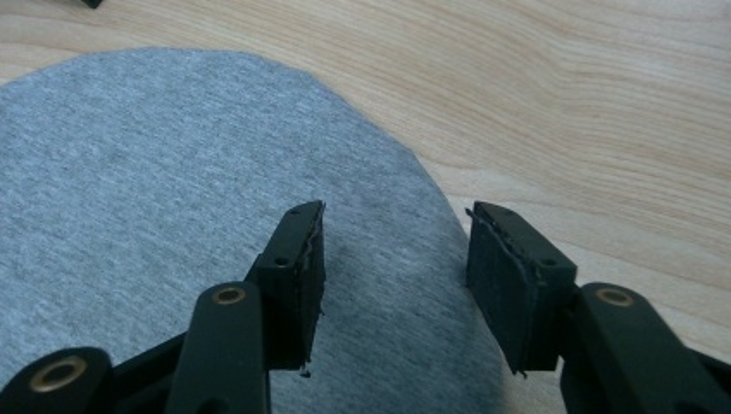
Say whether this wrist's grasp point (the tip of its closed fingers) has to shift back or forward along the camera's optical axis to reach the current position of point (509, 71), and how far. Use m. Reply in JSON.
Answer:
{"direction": "forward", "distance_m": 0.022}

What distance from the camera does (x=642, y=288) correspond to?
0.366 ft

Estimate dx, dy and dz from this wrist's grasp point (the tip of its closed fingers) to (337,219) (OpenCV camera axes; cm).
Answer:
(-1.8, -0.4, 0.6)

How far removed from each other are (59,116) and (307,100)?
92 millimetres

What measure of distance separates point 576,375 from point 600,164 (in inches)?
3.25

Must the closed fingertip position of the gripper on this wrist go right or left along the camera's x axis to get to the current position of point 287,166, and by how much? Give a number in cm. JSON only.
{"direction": "left", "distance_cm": 3.5}

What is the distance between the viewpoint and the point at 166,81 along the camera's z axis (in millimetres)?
138

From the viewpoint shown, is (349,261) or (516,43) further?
(516,43)

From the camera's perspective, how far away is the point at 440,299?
0.358 ft

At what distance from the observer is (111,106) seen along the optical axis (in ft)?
0.448

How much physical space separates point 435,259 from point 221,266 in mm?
67

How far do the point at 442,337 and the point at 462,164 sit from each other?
56 millimetres

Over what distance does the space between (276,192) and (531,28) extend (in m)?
0.111

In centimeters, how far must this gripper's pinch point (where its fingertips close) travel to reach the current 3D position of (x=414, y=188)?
1.7

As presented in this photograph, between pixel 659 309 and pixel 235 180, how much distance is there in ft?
0.452

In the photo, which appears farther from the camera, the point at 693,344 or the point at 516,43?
the point at 516,43

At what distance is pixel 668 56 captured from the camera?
131mm

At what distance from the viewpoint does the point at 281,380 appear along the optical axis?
109 mm

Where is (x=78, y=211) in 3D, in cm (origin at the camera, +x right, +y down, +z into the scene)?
(-9.8, 0.1, 12.7)

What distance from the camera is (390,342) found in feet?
0.350

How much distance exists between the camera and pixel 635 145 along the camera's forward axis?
0.405 feet

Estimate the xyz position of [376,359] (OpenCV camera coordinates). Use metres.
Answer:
(0.004, 0.043, 0.106)

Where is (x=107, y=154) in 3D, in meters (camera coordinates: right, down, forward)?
(-0.091, -0.019, 0.132)

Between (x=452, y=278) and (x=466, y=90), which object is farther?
(x=466, y=90)

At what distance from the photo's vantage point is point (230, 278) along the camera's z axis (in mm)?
117
